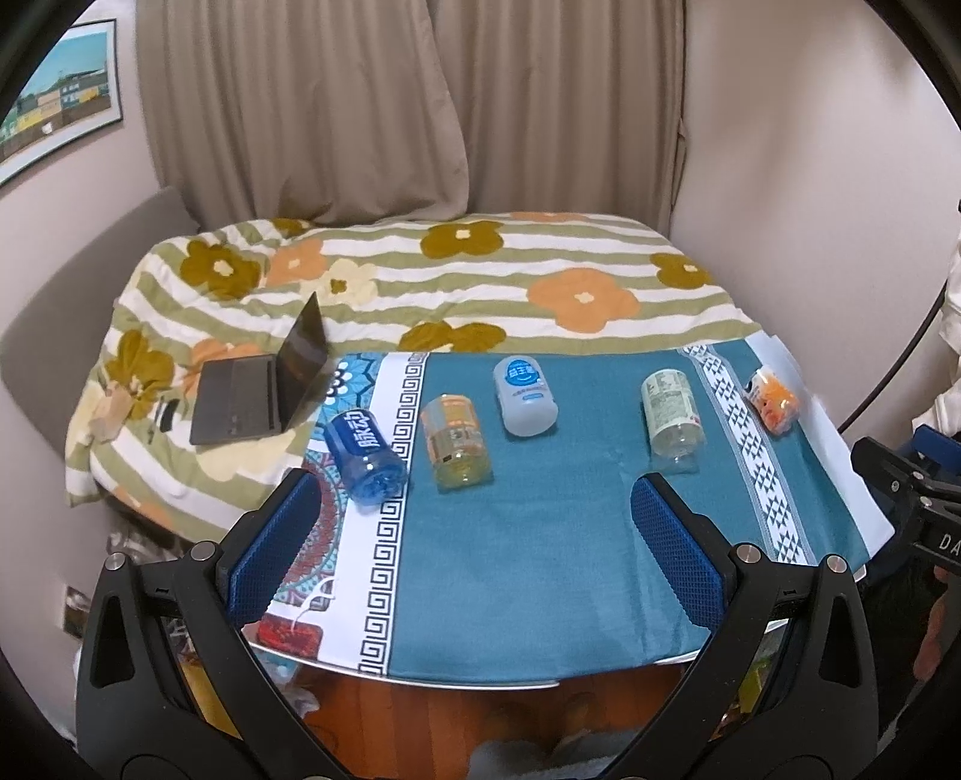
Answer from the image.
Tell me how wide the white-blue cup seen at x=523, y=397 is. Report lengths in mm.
roughly 56 mm
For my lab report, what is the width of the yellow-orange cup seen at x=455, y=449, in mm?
roughly 55 mm
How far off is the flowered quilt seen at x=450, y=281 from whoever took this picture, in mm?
roughly 988 mm
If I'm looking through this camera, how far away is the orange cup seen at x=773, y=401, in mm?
roughly 369 mm
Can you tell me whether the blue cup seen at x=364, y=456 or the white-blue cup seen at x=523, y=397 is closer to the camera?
the blue cup
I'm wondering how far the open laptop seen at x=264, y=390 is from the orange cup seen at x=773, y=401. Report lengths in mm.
roughly 946 mm
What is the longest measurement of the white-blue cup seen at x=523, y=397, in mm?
roughly 92 mm
